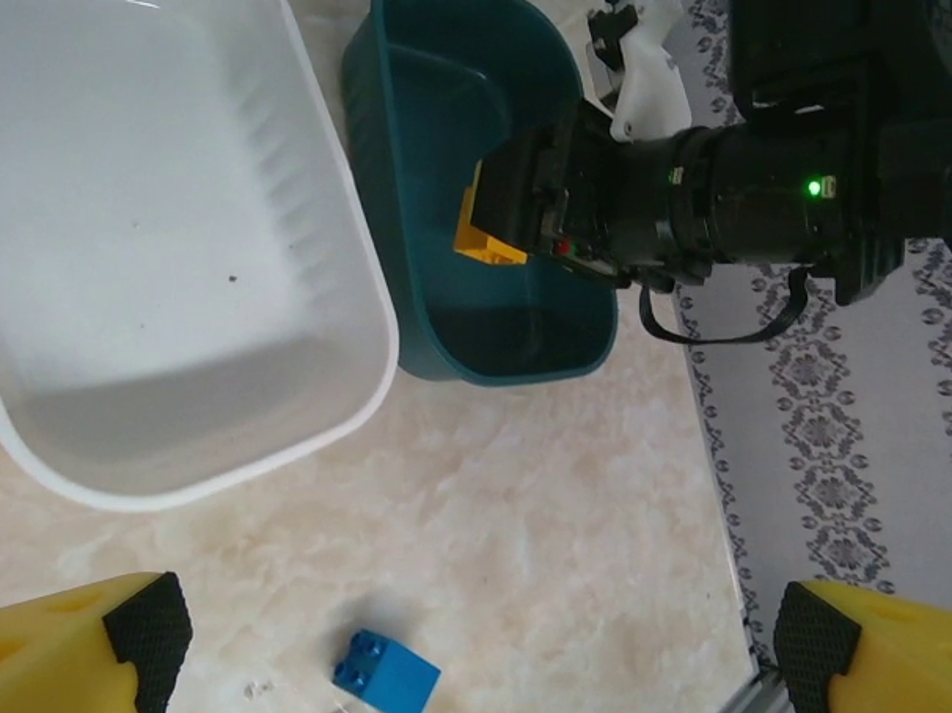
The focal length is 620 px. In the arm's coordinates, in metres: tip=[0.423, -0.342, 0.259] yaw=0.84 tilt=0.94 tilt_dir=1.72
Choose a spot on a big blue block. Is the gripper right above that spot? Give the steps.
Big blue block: pixel (380, 671)
Where the gripper would land: (122, 543)
Error right in the image ~ 0.116 m
Error up in the image ~ -0.062 m
Image right, in the arm's axes = (cos(yaw), sin(yaw)) = (cos(0.84), sin(0.84)) = (0.667, 0.745)
Image up, in the arm's axes = (-sin(yaw), cos(yaw)) = (-0.745, 0.667)
Move = error right * image right + error up * image up = 0.116 * (0.667, 0.745) + (-0.062) * (-0.745, 0.667) = (0.124, 0.045) m
Target = tip + move = (0.423, -0.342) + (0.124, 0.045) = (0.547, -0.297) m
Distance to move = sqrt(0.124**2 + 0.045**2) = 0.132 m
Lined up (within 0.02 m)? 0.132 >= 0.02, so no
